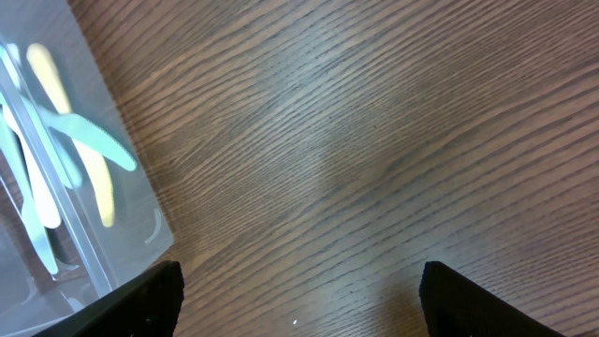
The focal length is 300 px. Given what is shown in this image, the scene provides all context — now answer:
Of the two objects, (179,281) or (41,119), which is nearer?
(179,281)

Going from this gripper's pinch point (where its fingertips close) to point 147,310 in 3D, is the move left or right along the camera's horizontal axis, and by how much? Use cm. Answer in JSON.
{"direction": "left", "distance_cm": 3.7}

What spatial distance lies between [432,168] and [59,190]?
1.111ft

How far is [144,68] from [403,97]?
0.726 feet

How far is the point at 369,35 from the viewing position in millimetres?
228

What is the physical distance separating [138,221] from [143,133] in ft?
0.28

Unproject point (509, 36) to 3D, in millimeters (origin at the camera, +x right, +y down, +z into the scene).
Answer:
(150, -92, 212)

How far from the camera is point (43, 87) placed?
10.60 inches

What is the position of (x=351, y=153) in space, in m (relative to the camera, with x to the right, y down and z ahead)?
(0.044, -0.012, 0.246)

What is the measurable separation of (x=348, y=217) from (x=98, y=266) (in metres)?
0.24

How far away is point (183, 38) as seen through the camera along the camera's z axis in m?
0.26

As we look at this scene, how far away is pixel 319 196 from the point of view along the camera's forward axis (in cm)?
25.7

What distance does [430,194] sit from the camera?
0.24 meters

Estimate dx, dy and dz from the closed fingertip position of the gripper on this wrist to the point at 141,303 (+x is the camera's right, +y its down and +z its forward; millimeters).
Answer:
(-37, -2, -22)

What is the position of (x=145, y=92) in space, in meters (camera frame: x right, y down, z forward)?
(-0.135, -0.067, 0.270)

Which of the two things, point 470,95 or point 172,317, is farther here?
point 470,95

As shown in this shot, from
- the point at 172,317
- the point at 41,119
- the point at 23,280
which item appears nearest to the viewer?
the point at 172,317

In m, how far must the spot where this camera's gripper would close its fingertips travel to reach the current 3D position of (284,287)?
0.20

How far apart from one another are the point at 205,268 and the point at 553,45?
1.088 ft

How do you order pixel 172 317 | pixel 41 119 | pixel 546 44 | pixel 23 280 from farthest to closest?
pixel 23 280
pixel 41 119
pixel 546 44
pixel 172 317

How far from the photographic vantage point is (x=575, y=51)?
0.21 meters

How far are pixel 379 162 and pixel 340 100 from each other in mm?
58

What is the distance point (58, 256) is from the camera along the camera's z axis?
321 millimetres

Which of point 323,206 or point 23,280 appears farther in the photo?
point 23,280

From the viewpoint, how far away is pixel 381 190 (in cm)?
24.7

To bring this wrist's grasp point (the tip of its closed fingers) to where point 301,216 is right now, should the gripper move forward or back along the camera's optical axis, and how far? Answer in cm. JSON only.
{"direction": "forward", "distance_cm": 16.9}

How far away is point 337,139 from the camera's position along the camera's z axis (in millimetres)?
246
